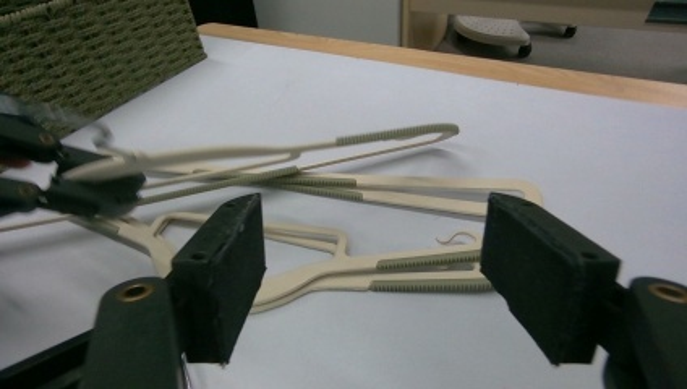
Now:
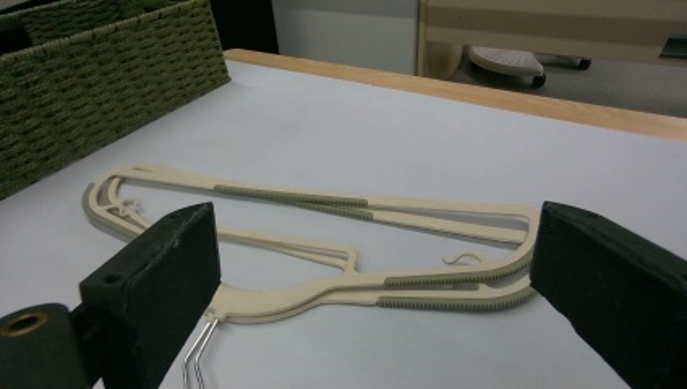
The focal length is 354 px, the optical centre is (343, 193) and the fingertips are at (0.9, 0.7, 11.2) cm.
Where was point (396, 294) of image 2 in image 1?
[389, 277]
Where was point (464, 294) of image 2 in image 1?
[459, 274]
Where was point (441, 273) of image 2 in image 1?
[435, 253]
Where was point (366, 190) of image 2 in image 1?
[355, 169]
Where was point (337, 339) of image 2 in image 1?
[330, 327]
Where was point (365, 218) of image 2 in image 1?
[354, 198]
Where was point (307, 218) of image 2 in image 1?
[293, 200]
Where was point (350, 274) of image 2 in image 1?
[341, 259]
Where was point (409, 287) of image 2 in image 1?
[402, 270]
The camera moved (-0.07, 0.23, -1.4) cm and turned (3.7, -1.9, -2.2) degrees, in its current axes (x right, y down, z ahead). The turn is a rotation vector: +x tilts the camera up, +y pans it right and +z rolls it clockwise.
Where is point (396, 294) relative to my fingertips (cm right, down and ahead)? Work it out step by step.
Match in image 1: (389, 277)
Lens distortion: small
With the camera's turn undone = (389, 277) rotated by (-3.7, 1.9, 2.2) degrees = (398, 304)
Parallax in y = 304 - 294 = 10 px
Pixels from centre = 304 - 193 = 111 px
Depth = (focal length * move down - pixels from centre * move ahead) / parallax = (354 * 0.23 - 111 * (-1.4)) / 10 = (81.42 - (-155.4)) / 10 = 236.82 / 10 = 23.7 cm
Right of the camera = (x - centre x) * depth / focal length = (396 - 343) * 23.7 / 354 = 3.5 cm
Down from the camera = (y - centre y) * depth / focal length = (294 - 193) * 23.7 / 354 = 6.8 cm
From the fingertips = (right, down, depth) - fingertips = (3.5, 6.8, 23.7) - (0.9, 0.7, 11.2) = (2.6, 6.1, 12.5) cm
Between the fingers? no
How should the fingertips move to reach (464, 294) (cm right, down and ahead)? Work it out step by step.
Match in image 1: (459, 274)
Lens distortion: small
With the camera's turn undone = (459, 274) rotated by (-3.7, 1.9, 2.2) degrees = (471, 304)
Parallax in y = 304 - 294 = 10 px
Pixels from centre = 304 - 193 = 111 px
Depth = (focal length * move down - pixels from centre * move ahead) / parallax = (354 * 0.23 - 111 * (-1.4)) / 10 = (81.42 - (-155.4)) / 10 = 236.82 / 10 = 23.7 cm
Right of the camera = (x - centre x) * depth / focal length = (464 - 343) * 23.7 / 354 = 8.1 cm
Down from the camera = (y - centre y) * depth / focal length = (294 - 193) * 23.7 / 354 = 6.8 cm
From the fingertips = (right, down, depth) - fingertips = (8.1, 6.8, 23.7) - (0.9, 0.7, 11.2) = (7.2, 6.1, 12.5) cm
Between the fingers? no
